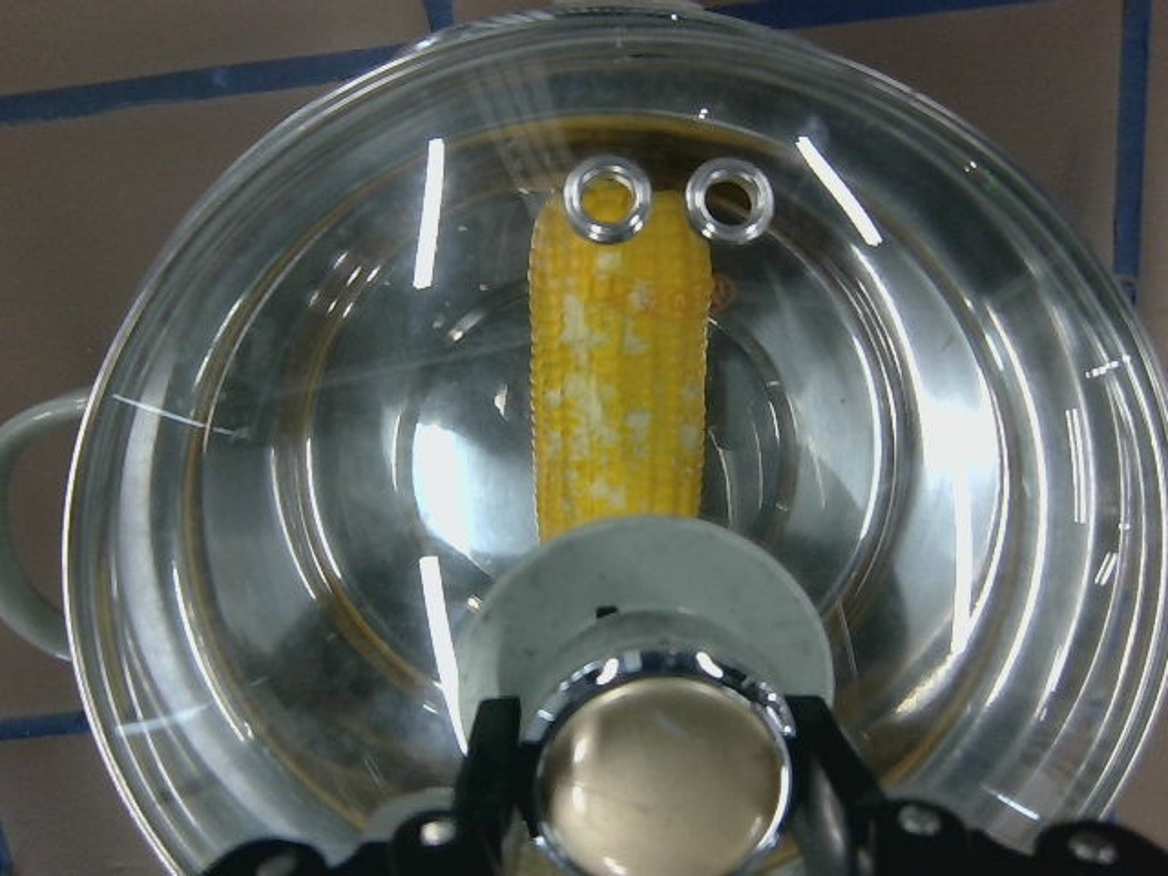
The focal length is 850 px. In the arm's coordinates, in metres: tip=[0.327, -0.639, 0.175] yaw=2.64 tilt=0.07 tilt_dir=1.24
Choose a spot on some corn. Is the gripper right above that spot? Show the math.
Corn: pixel (617, 309)
Where the gripper would land: (650, 743)
Gap right in the picture ≈ -0.002 m
Gap up in the picture ≈ 0.080 m
Picture right, in the arm's axes = (cos(yaw), sin(yaw)) = (cos(2.64), sin(2.64)) = (-0.877, 0.481)
Picture up, in the arm's axes = (-sin(yaw), cos(yaw)) = (-0.481, -0.877)
Move = gap right * picture right + gap up * picture up = -0.002 * (-0.877, 0.481) + 0.080 * (-0.481, -0.877) = (-0.037, -0.071) m
Goal = tip + move = (0.327, -0.639) + (-0.037, -0.071) = (0.290, -0.710) m
Length of the move = sqrt((-0.037)^2 + (-0.071)^2) = 0.080 m
Lined up (within 0.02 m)? 0.080 >= 0.02, so no
